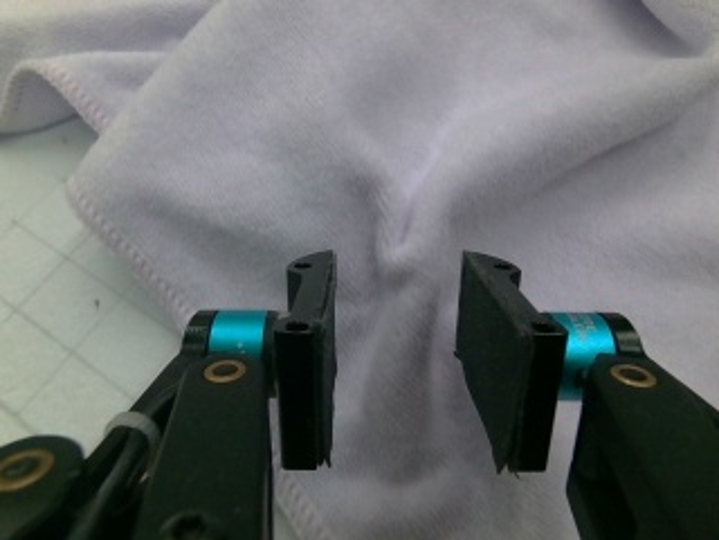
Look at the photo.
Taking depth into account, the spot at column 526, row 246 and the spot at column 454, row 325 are 4 centimeters apart.
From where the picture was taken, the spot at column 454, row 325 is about 11 centimeters away.
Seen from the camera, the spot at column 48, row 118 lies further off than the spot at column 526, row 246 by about 3 centimeters.
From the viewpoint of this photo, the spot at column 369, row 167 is 12 centimeters away.
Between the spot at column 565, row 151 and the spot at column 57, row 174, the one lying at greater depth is the spot at column 57, row 174.
